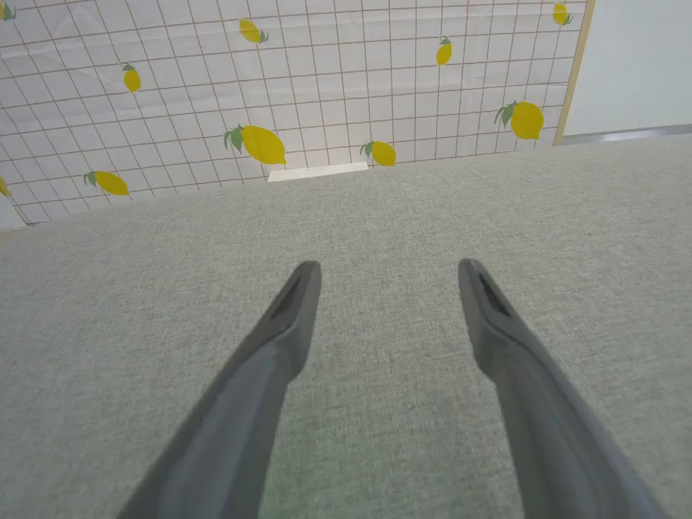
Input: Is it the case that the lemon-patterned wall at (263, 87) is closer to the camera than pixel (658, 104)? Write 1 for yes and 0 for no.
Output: 1
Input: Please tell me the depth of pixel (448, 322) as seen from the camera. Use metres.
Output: 0.152 metres
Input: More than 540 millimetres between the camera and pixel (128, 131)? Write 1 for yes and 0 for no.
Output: 1
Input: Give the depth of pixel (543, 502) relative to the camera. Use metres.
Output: 0.061 metres
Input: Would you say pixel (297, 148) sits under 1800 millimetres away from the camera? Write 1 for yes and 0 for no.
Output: 1
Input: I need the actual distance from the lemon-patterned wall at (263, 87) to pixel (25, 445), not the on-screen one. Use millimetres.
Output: 685 millimetres
